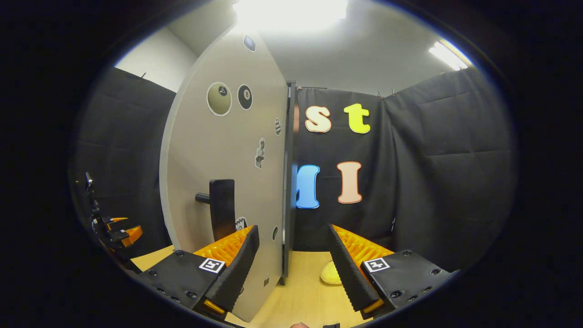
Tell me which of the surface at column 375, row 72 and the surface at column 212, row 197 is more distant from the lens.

I think the surface at column 375, row 72.

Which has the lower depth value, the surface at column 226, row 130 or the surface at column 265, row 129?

Going with the surface at column 226, row 130.

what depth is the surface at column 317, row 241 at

Its depth is about 814 millimeters.

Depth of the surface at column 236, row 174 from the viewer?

Close to 208 millimeters.

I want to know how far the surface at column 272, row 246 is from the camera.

Around 320 millimeters.

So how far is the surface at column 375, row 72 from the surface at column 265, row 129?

Best guess: 1581 millimeters.

